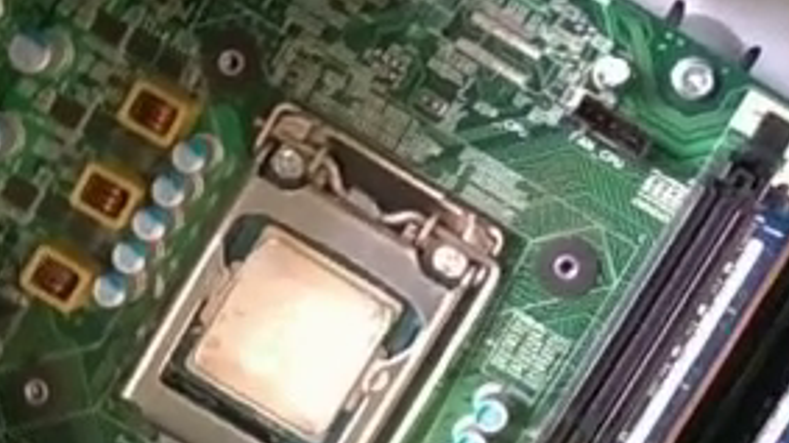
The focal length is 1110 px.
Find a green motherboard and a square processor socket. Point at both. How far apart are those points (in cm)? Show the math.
Green motherboard: at (177, 59), depth ~ 20.9 cm
Square processor socket: at (296, 330), depth ~ 20.8 cm
Offset across the image ~ 5.6 cm
Depth offset = 20.9 - 20.8 = 0.1 cm
Distance = sqrt(offset across the image**2 + depth offset**2) = sqrt(5.6**2 + 0.1**2) = 5.6 cm
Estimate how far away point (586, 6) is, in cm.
21.0
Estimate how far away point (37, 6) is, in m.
0.209
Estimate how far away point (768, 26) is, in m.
0.220
